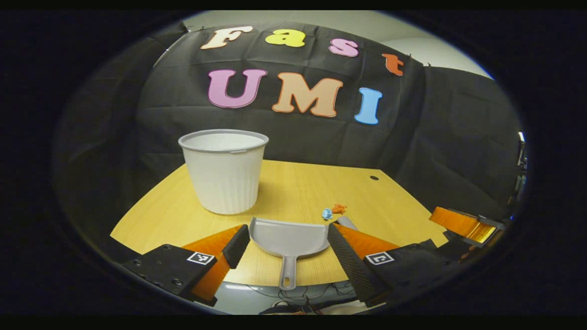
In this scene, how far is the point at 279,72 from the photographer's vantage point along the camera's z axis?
619mm

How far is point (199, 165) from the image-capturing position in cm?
28.9

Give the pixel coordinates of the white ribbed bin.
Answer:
(224, 170)

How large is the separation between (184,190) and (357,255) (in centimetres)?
51.6

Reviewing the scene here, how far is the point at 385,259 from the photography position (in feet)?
0.198

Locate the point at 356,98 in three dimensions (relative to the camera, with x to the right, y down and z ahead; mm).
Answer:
(324, -385, 699)

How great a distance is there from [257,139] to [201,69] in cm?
60.3

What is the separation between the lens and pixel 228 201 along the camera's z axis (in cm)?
34.1

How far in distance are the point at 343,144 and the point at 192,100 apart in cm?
81.2

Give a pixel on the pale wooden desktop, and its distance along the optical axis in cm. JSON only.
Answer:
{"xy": [181, 217], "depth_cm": 29.7}

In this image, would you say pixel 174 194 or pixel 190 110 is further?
pixel 190 110

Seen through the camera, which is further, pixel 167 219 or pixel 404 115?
pixel 404 115

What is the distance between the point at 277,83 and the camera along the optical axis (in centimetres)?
64.1

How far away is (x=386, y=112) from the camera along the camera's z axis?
28.97 inches

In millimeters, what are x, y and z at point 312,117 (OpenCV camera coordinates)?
(91, -256, 718)

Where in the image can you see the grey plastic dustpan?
[289,238]

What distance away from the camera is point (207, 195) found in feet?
1.068

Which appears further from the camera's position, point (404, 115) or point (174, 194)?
point (404, 115)

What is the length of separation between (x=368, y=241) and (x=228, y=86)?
79.5cm

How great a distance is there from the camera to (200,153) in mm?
275
